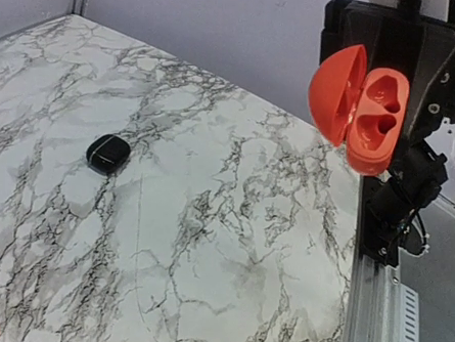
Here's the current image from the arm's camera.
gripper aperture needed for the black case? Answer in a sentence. It's about 51 millimeters across.
